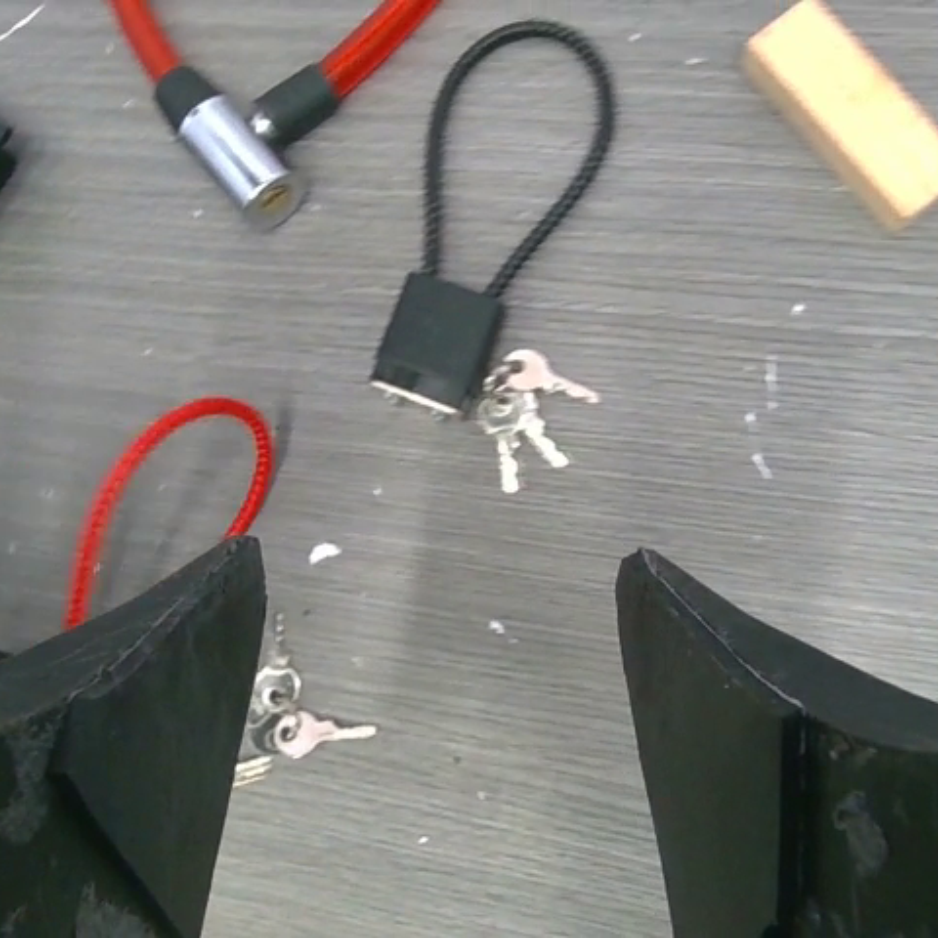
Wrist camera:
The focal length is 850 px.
Input: How much lateral travel brings the tool tip in line with the key seen at column 534, row 380? Report lengths in m.
Output: For the key seen at column 534, row 380: 0.028 m right.
Input: The gripper needs to line up with the wooden block; what side-to-side move does that take? Report lengths in m.
Output: It's 0.113 m right.
Input: Project the fingertip-to-wooden block vector onto the approach axis: how long is it? Report lengths in m.
Output: 0.177 m or so.
